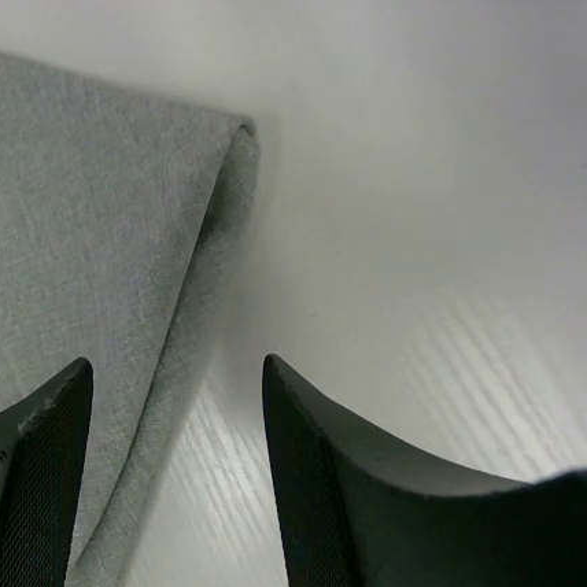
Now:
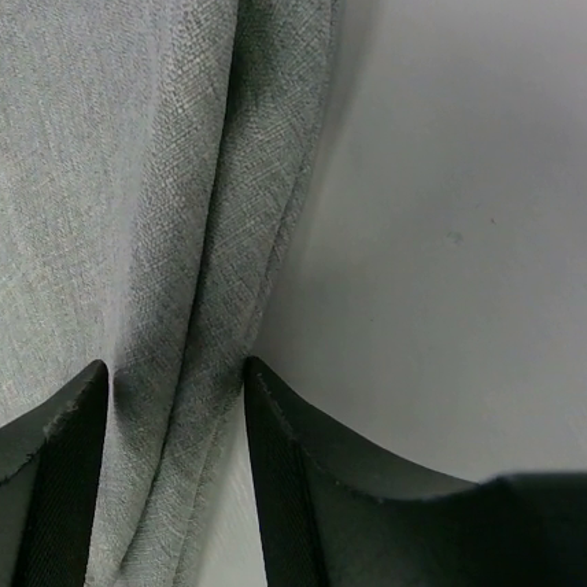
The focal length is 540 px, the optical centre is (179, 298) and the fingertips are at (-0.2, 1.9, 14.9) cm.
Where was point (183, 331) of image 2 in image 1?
[155, 363]
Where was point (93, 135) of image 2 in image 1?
[76, 232]
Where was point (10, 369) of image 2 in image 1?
out of view
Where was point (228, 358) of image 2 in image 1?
[186, 386]
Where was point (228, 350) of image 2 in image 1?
[185, 378]
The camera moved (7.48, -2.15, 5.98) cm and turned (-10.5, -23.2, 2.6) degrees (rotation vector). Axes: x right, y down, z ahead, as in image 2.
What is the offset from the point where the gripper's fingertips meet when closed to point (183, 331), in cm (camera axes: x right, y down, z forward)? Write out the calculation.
In image 1: (155, 363)
Lens distortion: small
With the camera's turn undone = (155, 363) rotated by (10.5, 23.2, -2.6) degrees = (384, 259)
Parallax in x = 384 − 183 = 201 px
Pixels from centre = 384 − 179 = 205 px
Depth = (focal length × move right − pixels from centre × move ahead) ÷ parallax = (540 × 7.48 − 205 × 5.98) ÷ 201 = (4039.2 − 1225.9) ÷ 201 = 2813.3 ÷ 201 = 14.0 cm
Right of the camera = (x − centre x) × depth ÷ focal length = (183 − 179) × 14.0 ÷ 540 = 0.1 cm
Down from the camera = (y − centre y) × depth ÷ focal length = (331 − 298) × 14.0 ÷ 540 = 0.9 cm
Offset = (right, down, depth) − fingertips = (0.1, 0.9, 14.0) − (-0.2, 1.9, 14.9) = (0.3, -1.0, -0.9) cm
Would closing now pinch that exact spot? maybe
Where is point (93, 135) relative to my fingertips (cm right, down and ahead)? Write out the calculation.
In image 1: (76, 232)
Lens distortion: small
With the camera's turn undone = (76, 232) rotated by (10.5, 23.2, -2.6) degrees = (293, 126)
Parallax in x = 293 − 93 = 200 px
Pixels from centre = 293 − 179 = 114 px
Depth = (focal length × move right − pixels from centre × move ahead) ÷ parallax = (540 × 7.48 − 114 × 5.98) ÷ 200 = (4039.2 − 681.72) ÷ 200 = 3357.48 ÷ 200 = 16.8 cm
Right of the camera = (x − centre x) × depth ÷ focal length = (93 − 179) × 16.8 ÷ 540 = -2.7 cm
Down from the camera = (y − centre y) × depth ÷ focal length = (135 − 298) × 16.8 ÷ 540 = -5.1 cm
Offset = (right, down, depth) − fingertips = (-2.7, -5.1, 16.8) − (-0.2, 1.9, 14.9) = (-2.5, -7.0, 1.9) cm
Would closing now pinch that exact spot? no
